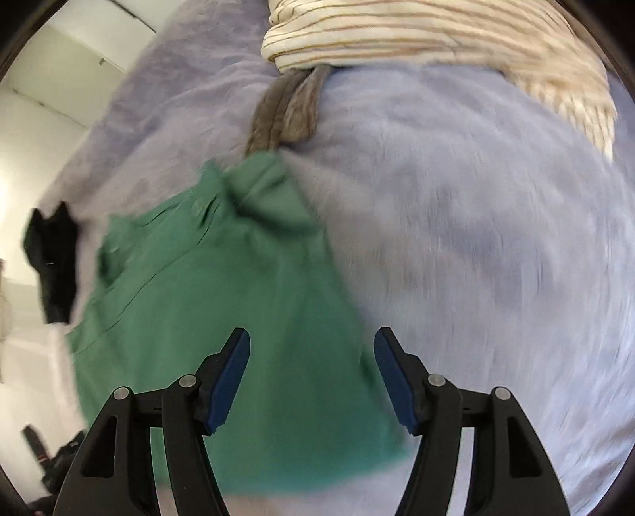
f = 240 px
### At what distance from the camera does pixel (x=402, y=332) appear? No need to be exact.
about 150 millimetres

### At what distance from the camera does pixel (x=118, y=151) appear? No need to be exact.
about 355 millimetres

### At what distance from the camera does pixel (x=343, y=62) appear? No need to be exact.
about 213 millimetres

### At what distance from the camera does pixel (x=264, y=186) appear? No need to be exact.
about 187 millimetres

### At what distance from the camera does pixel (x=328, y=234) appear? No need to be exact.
about 182 millimetres

